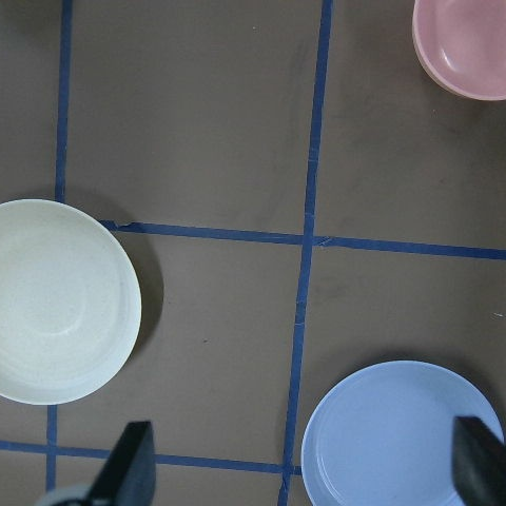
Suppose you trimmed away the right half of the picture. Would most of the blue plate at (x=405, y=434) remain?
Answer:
No.
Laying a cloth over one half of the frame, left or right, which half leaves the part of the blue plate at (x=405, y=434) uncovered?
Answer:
Left.
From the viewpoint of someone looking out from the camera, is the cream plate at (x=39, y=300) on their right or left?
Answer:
Left.
